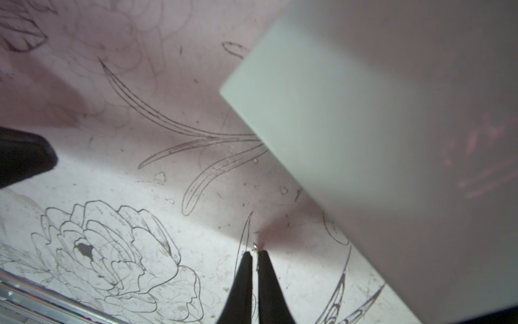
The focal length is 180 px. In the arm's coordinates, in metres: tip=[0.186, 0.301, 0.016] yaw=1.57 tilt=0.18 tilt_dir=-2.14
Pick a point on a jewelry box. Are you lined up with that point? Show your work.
Jewelry box: at (364, 126)
Where the gripper would land: (258, 246)
Gap right in the picture ≈ 0.027 m
Gap up in the picture ≈ 0.073 m
Picture right, in the arm's axes = (cos(yaw), sin(yaw)) = (cos(1.57), sin(1.57)) = (0.001, 1.000)
Picture up, in the arm's axes = (-sin(yaw), cos(yaw)) = (-1.000, 0.001)
Move = gap right · picture right + gap up · picture up = 0.027 · (0.001, 1.000) + 0.073 · (-1.000, 0.001) = (-0.073, 0.027) m
New position = tip + move = (0.186, 0.301) + (-0.073, 0.027) = (0.113, 0.328) m
Length of the move = √((-0.073)² + 0.027²) = 0.078 m
Lined up (within 0.02 m)? 0.078 ≥ 0.02, so no
